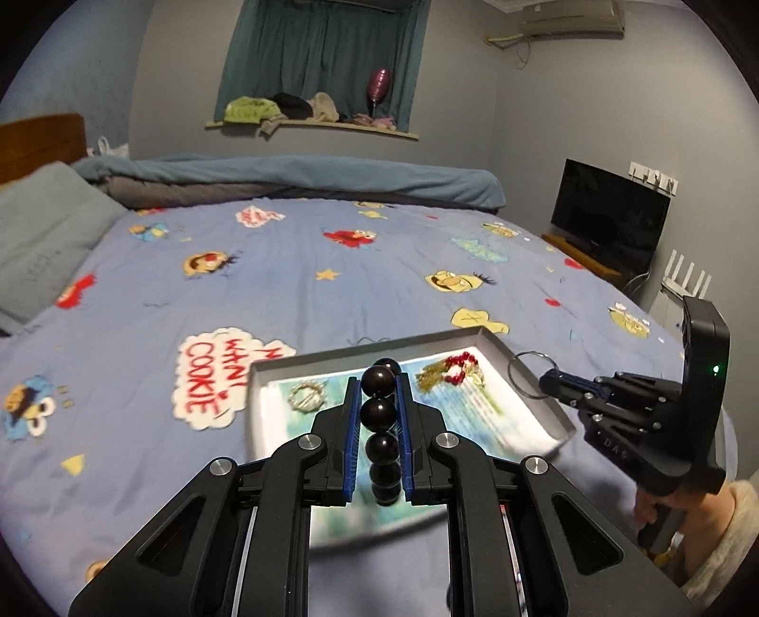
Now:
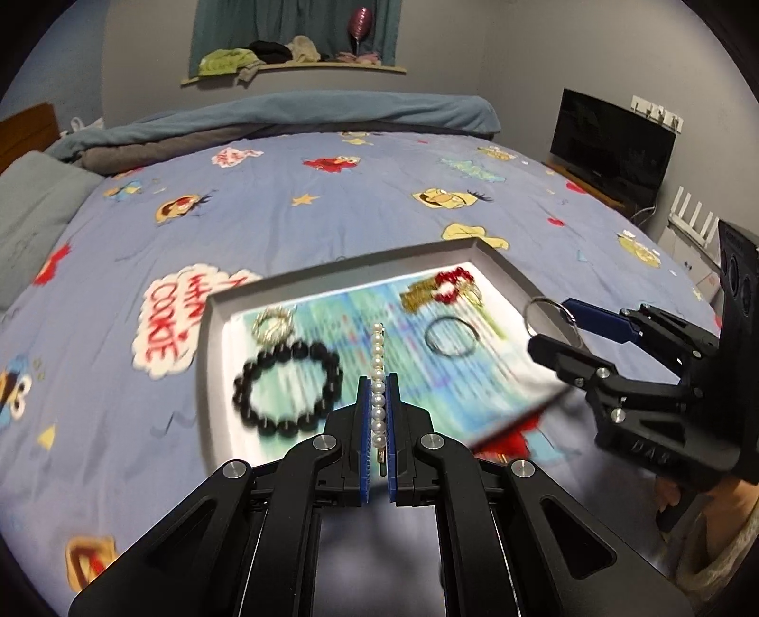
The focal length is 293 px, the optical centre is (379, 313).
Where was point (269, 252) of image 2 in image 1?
[299, 325]
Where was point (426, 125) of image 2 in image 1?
[437, 199]
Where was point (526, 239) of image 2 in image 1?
[524, 322]
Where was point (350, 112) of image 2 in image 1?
[367, 182]
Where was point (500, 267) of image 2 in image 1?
[500, 352]
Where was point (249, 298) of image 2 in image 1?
[286, 369]
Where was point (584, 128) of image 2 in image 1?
[584, 198]
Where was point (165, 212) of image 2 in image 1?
[193, 266]
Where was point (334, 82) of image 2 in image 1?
[350, 145]
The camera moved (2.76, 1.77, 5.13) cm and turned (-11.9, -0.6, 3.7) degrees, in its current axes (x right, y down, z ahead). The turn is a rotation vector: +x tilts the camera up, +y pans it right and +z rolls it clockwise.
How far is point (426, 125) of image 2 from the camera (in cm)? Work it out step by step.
Same point in image 1: (437, 199)
Lens distortion: too large to triangulate
Depth ≈ 92.5 cm
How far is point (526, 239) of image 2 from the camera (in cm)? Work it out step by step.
Same point in image 1: (524, 322)
Lens distortion: too large to triangulate
Depth ≈ 40.1 cm
